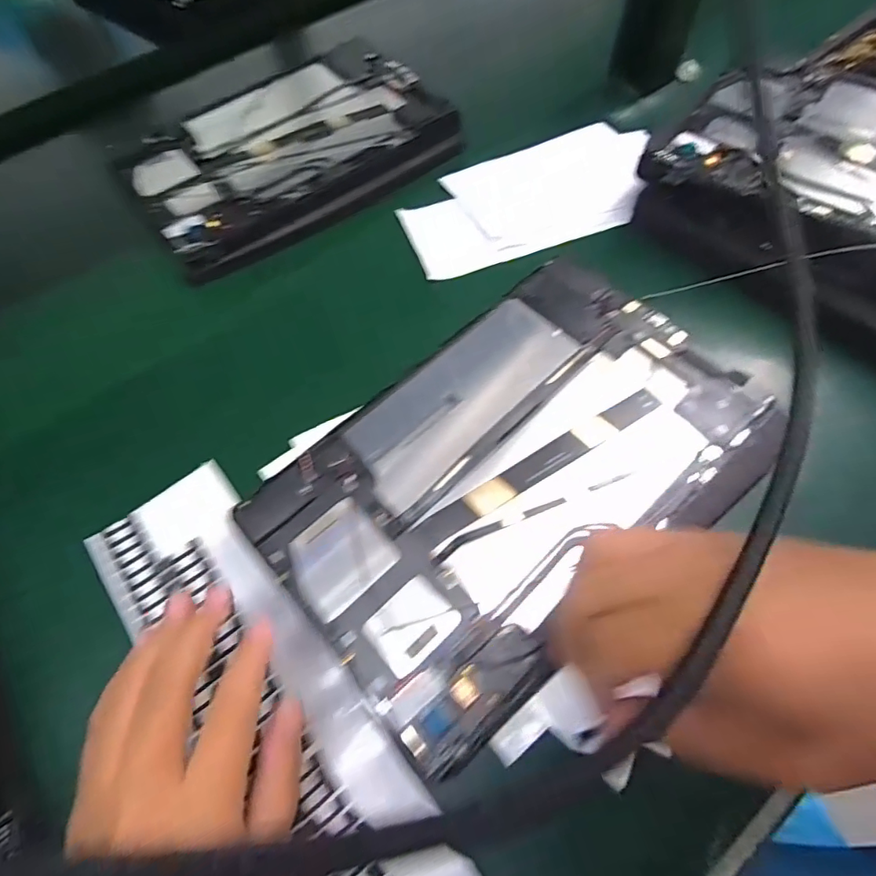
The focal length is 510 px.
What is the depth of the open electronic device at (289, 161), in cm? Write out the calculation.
Endpoints: (147, 226), (425, 87)
Actual size ≈ 24.3 cm
Size in the image = √((425 − 147)² + (226 − 87)²) = 311 px
Distance = focal length × actual size ÷ size in the image = 510 × 24.3 ÷ 311 = 39.8 cm
